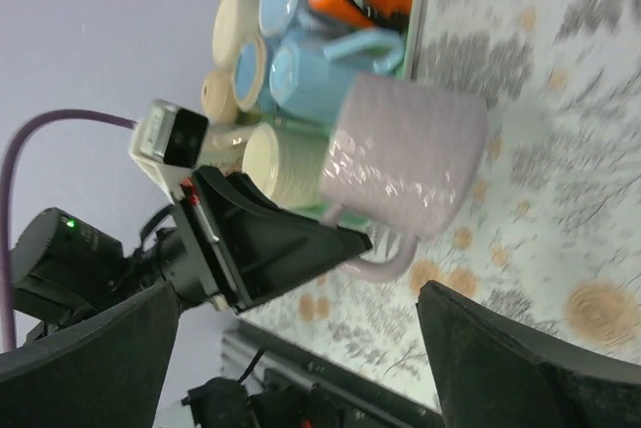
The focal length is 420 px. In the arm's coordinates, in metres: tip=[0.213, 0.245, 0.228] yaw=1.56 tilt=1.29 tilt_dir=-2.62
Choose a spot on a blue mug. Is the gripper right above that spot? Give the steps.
Blue mug: at (288, 19)
Going straight down, the gripper lands at: (614, 284)
Gap right in the image ≈ -0.256 m
Gap up in the image ≈ 0.289 m
Image right, in the arm's axes = (cos(yaw), sin(yaw)) = (cos(1.56), sin(1.56)) = (0.011, 1.000)
Image up, in the arm's axes = (-sin(yaw), cos(yaw)) = (-1.000, 0.011)
Move = gap right × image right + gap up × image up = -0.256 × (0.011, 1.000) + 0.289 × (-1.000, 0.011) = (-0.292, -0.253) m
Target = tip + move = (0.213, 0.245) + (-0.292, -0.253) = (-0.079, -0.008) m
Distance to move = √((-0.292)² + (-0.253)²) = 0.386 m
Lined up (within 0.02 m)? 0.386 ≥ 0.02, so no
